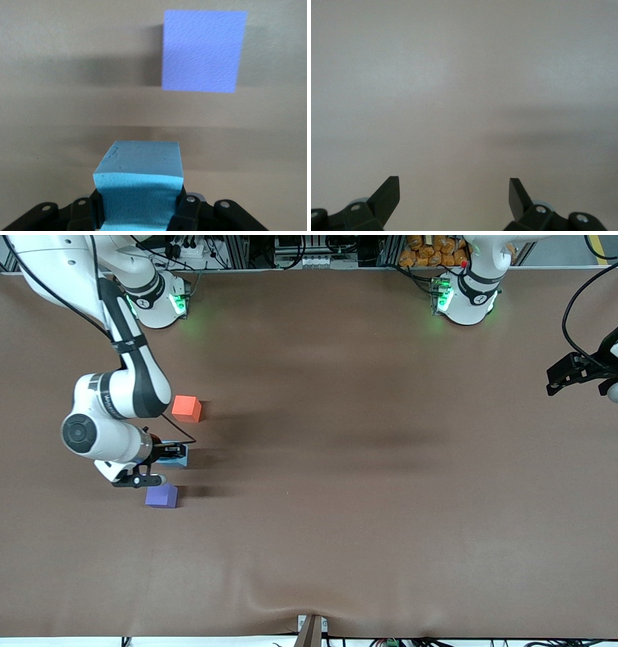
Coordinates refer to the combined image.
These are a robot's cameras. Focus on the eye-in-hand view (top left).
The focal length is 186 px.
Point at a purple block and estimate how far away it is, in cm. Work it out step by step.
Location: (201, 50)
Endpoints: (202, 91), (205, 10)
Span in pixels = √((205 − 202)² + (91 − 10)²) = 81 px
Actual span ≈ 5.7 cm
Depth = focal length × actual span ÷ span in pixels = 186 × 5.7 ÷ 81 = 13.1 cm
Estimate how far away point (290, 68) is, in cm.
19.3
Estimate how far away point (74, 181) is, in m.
0.27
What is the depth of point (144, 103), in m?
0.22
